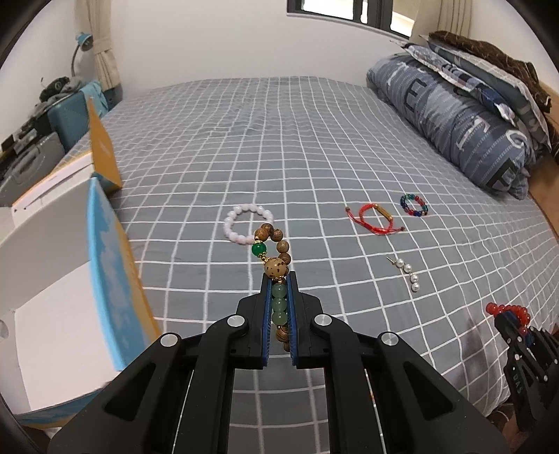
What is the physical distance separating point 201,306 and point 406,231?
1.033 ft

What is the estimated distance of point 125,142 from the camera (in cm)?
54.2

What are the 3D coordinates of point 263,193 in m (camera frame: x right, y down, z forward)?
(-0.024, -0.060, 0.356)

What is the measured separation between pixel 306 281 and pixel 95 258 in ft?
0.70

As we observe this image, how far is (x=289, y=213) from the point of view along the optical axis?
321mm

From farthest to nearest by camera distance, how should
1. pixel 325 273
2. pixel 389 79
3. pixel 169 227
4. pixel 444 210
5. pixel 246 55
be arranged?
pixel 246 55 → pixel 389 79 → pixel 444 210 → pixel 169 227 → pixel 325 273

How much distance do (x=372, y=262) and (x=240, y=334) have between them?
0.24 meters

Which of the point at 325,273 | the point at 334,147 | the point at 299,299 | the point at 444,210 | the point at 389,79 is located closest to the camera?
the point at 299,299

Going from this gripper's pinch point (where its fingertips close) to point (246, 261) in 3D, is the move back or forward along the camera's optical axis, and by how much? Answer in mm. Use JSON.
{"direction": "forward", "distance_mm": 126}

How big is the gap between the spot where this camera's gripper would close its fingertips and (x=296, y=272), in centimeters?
12.2

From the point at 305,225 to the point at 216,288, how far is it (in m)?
0.15

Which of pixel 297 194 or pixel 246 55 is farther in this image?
pixel 246 55

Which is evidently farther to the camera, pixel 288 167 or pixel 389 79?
pixel 389 79

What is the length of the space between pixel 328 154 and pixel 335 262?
12.19 inches

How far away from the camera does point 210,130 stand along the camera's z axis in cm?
56.7

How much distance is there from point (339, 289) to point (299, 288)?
47 mm

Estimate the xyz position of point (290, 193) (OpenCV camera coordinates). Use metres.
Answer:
(0.021, -0.060, 0.358)

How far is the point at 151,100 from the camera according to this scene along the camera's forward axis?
77.3 cm

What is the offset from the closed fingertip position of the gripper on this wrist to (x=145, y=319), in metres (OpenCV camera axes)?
(-0.131, 0.055, 0.040)

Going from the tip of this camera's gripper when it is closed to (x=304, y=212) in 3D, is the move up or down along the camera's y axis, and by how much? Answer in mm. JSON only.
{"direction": "up", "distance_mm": 60}

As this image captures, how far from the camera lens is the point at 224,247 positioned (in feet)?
0.89

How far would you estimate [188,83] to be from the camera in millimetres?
856

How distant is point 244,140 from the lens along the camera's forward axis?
1.679 feet

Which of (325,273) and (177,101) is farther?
(177,101)

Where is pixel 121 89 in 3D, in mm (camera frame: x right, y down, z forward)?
(-934, -833, 818)

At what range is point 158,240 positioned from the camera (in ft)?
0.89

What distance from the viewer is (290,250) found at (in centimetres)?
27.0
